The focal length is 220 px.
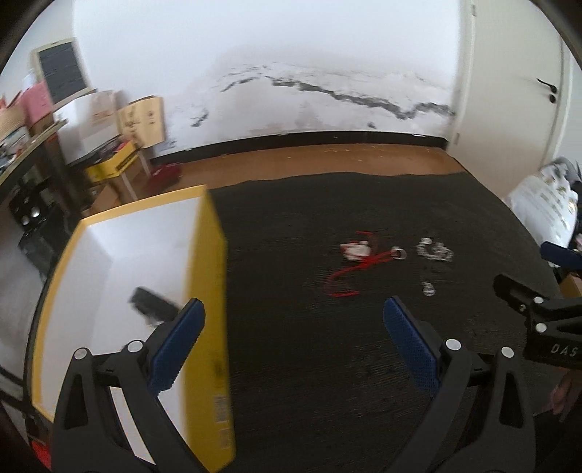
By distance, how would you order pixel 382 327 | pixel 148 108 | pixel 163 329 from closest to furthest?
pixel 163 329 < pixel 382 327 < pixel 148 108

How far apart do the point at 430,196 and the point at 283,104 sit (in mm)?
1248

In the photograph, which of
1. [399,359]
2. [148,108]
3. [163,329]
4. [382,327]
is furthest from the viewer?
[148,108]

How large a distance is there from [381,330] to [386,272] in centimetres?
8.6

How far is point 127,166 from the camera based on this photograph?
994 millimetres

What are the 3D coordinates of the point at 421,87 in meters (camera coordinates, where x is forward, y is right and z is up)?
(1.189, 0.976, 1.115)

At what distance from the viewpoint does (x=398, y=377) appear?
18.9 cm

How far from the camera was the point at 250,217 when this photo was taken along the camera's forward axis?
1.231 ft

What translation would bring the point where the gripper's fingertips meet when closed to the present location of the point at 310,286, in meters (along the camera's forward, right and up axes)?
(0.150, 0.024, -0.031)

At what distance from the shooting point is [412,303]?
24.9 cm

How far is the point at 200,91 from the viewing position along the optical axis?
3.769 feet

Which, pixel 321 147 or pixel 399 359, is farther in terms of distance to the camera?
pixel 321 147

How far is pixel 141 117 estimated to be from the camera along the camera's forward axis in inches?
40.97

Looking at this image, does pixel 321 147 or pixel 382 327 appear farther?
pixel 321 147

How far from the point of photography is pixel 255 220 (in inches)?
14.56

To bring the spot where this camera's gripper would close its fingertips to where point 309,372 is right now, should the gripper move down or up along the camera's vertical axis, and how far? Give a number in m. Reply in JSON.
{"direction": "down", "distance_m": 0.111}

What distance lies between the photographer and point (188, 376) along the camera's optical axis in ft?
0.396

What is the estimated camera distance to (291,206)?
390 mm

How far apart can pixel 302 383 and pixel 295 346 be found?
0.044 metres

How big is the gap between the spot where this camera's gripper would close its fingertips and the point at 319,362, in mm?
136

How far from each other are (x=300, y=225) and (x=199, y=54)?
4.585 feet

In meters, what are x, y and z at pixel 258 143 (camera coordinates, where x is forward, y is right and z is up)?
(1.481, -0.239, 0.655)

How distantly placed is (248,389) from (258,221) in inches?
10.09

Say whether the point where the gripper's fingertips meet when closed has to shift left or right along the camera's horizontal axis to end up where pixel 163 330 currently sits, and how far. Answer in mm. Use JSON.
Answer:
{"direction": "left", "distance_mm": 53}

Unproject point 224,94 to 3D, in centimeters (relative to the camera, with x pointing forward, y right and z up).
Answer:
(119.6, -43.7, 92.0)

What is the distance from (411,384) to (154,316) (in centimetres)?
29.5

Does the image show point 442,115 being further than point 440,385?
Yes
